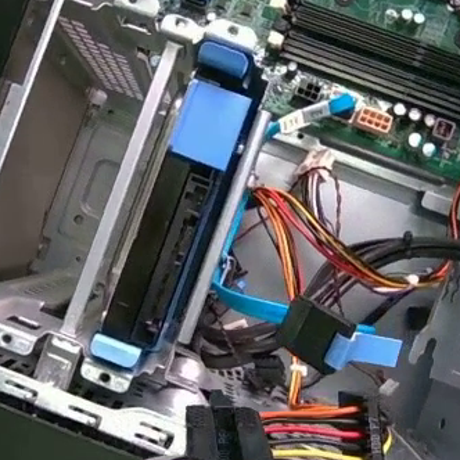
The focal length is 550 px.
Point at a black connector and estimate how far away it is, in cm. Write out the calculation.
Position in the image: (308, 330)
Edge pixels: (300, 358), (326, 309)
Size in pixels = √((326 − 300)² + (358 − 309)²) = 55 px
Real size ≈ 1.4 cm
Depth = focal length × real size / size in pixels = 550 × 1.4 / 55 = 14.0 cm
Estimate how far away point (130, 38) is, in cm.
21.7
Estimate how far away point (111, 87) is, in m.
0.32
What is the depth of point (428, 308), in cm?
33.4
